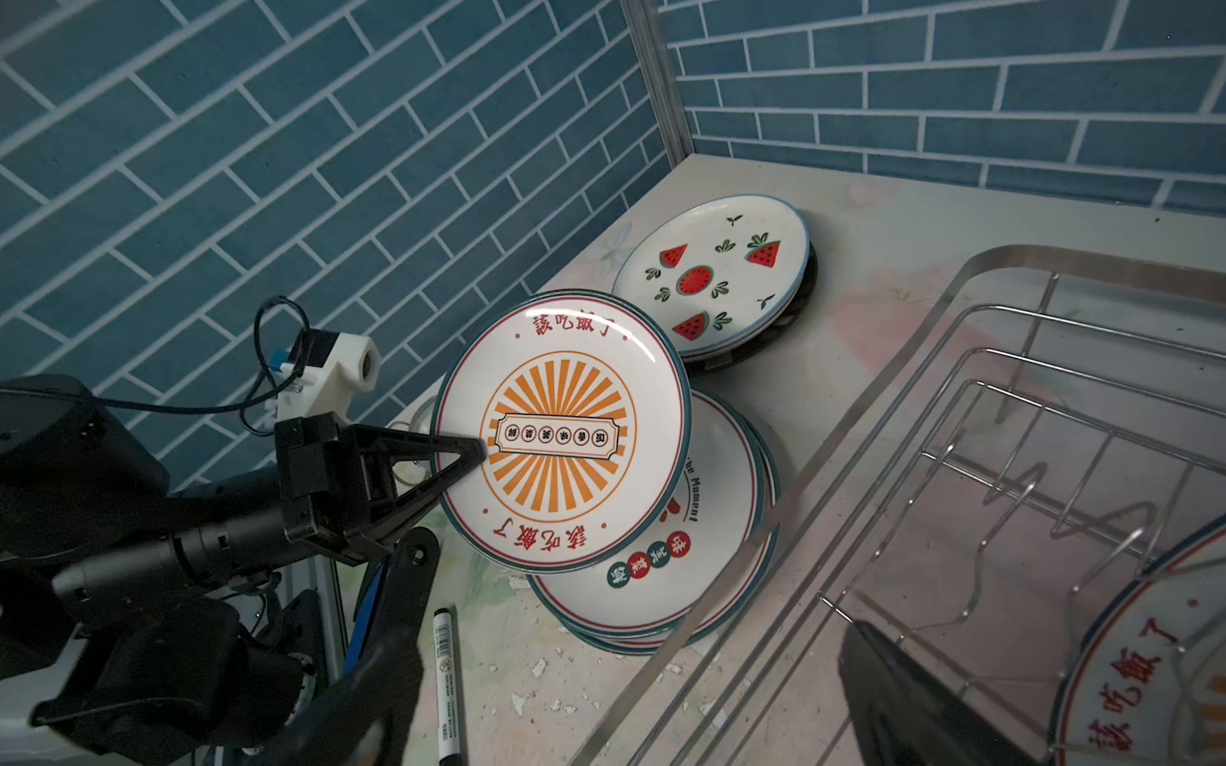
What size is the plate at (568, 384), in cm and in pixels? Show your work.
Actual size ≈ 17.8 cm
Edges: (547, 293), (580, 568)
Apparent size = sqrt((580 - 547)^2 + (568 - 293)^2) = 277 px
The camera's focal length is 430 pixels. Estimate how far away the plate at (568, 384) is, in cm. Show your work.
Distance = focal length * actual size / apparent size = 430 * 17.8 / 277 = 27.6 cm
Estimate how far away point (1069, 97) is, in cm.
35.0
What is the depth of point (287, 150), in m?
0.460
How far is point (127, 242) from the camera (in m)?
0.422
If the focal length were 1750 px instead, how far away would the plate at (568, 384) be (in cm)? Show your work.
Distance = focal length * actual size / apparent size = 1750 * 17.8 / 277 = 112.5 cm
